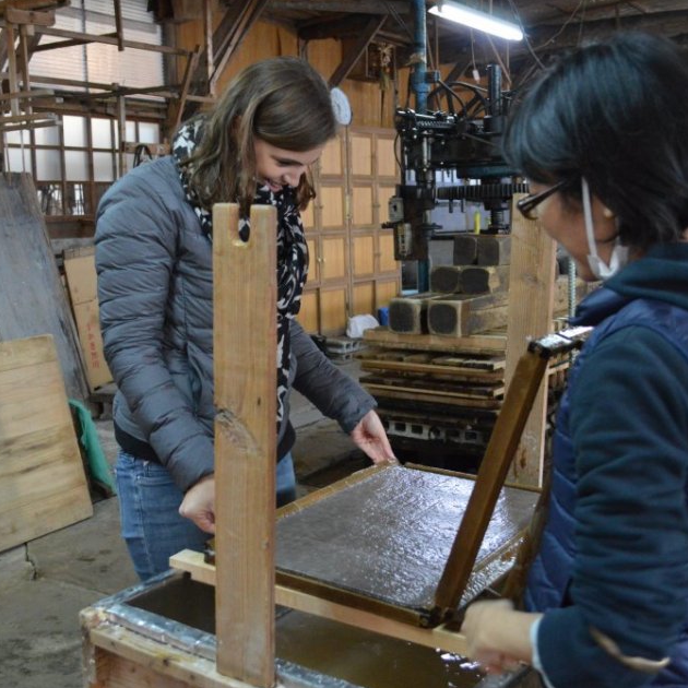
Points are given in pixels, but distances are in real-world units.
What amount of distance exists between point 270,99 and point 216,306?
597 mm

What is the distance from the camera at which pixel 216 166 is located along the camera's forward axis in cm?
149

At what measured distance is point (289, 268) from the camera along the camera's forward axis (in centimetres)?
171

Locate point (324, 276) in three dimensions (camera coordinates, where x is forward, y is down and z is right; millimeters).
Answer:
(8476, -676, -193)

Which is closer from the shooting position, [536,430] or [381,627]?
[381,627]

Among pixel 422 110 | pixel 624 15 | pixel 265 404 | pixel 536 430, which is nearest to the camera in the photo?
pixel 265 404

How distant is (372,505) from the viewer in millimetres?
1610

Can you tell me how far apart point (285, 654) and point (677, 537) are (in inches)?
32.1

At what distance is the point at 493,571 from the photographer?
1307 mm

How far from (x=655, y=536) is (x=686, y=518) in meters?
0.05

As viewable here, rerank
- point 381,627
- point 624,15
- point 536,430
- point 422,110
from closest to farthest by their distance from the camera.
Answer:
point 381,627
point 536,430
point 422,110
point 624,15

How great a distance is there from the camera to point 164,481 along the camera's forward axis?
62.8 inches

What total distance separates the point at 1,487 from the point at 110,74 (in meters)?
3.58

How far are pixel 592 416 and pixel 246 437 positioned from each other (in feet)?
1.39

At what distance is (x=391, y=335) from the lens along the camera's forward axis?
406cm

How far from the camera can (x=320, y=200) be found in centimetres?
836

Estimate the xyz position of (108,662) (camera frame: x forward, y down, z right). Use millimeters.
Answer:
(1299, 491, -363)

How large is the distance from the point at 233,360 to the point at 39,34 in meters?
4.75

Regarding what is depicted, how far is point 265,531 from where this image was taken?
1.02m

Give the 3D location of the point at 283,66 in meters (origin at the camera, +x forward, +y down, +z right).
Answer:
(1.50, -0.50, -0.11)

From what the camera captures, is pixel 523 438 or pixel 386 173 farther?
pixel 386 173

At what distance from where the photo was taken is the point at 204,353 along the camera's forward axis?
1.55m
